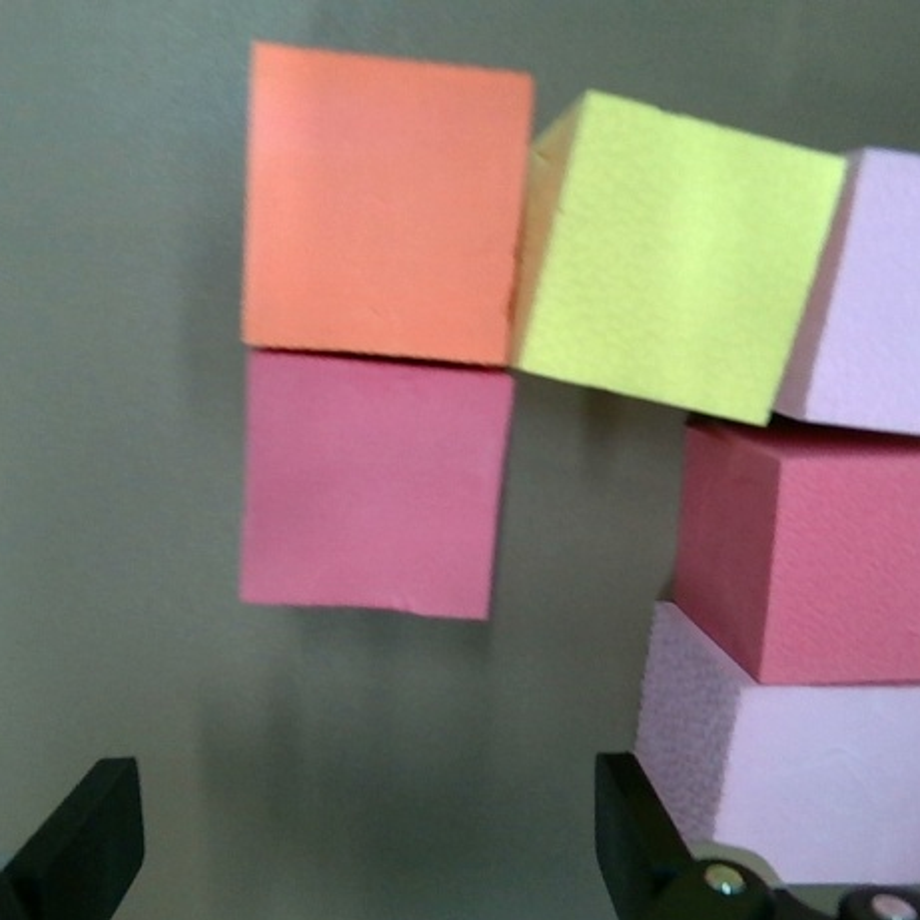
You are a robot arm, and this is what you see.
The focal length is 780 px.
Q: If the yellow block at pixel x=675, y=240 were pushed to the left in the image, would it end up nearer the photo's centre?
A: Yes.
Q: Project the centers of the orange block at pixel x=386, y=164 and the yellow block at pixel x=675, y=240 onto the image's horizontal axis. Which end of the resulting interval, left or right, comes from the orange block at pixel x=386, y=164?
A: Left.
